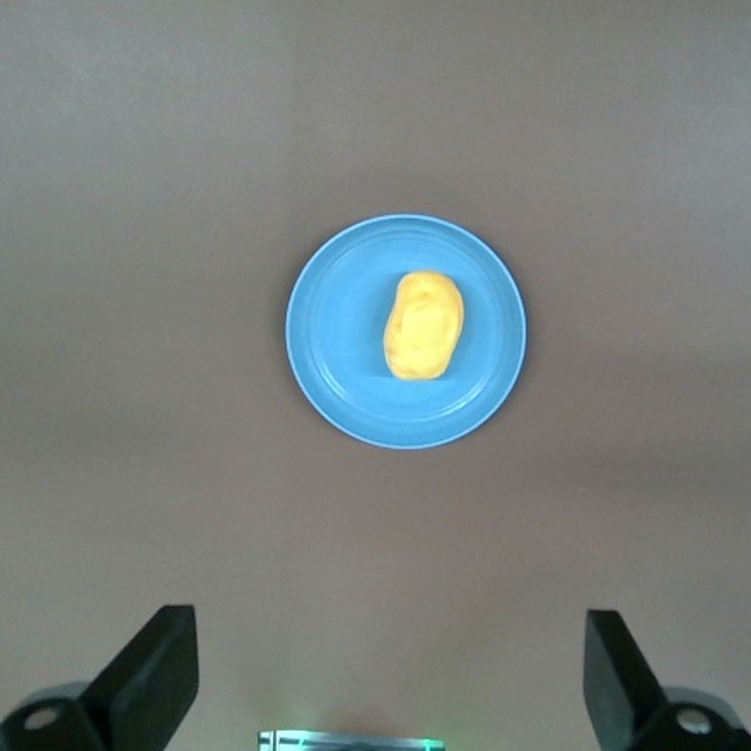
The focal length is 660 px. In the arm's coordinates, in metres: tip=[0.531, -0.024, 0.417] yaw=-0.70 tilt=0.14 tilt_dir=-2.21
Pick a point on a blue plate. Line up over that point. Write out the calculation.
Blue plate: at (343, 294)
Where the gripper would land: (418, 340)
Gap right in the picture ≈ -0.063 m
Gap up in the picture ≈ 0.031 m
Picture right, in the arm's axes = (cos(yaw), sin(yaw)) = (cos(-0.70), sin(-0.70)) = (0.765, -0.644)
Picture up, in the arm's axes = (-sin(yaw), cos(yaw)) = (0.644, 0.765)
Move = gap right · picture right + gap up · picture up = -0.063 · (0.765, -0.644) + 0.031 · (0.644, 0.765) = (-0.028, 0.064) m
Target = tip + move = (0.531, -0.024) + (-0.028, 0.064) = (0.503, 0.040) m
Length of the move = √((-0.028)² + 0.064²) = 0.070 m
Lined up before the move (within 0.02 m)? 0.070 ≥ 0.02, so no
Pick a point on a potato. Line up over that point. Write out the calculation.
Potato: at (424, 328)
Where the gripper would land: (418, 340)
Gap right in the picture ≈ 0.004 m
Gap up in the picture ≈ 0.010 m
Picture right, in the arm's axes = (cos(yaw), sin(yaw)) = (cos(-0.70), sin(-0.70)) = (0.765, -0.644)
Picture up, in the arm's axes = (-sin(yaw), cos(yaw)) = (0.644, 0.765)
Move = gap right · picture right + gap up · picture up = 0.004 · (0.765, -0.644) + 0.010 · (0.644, 0.765) = (0.010, 0.005) m
Target = tip + move = (0.531, -0.024) + (0.010, 0.005) = (0.541, -0.019) m
Length of the move = √(0.010² + 0.005²) = 0.011 m
Lined up before the move (within 0.02 m)? 0.011 < 0.02, so yes
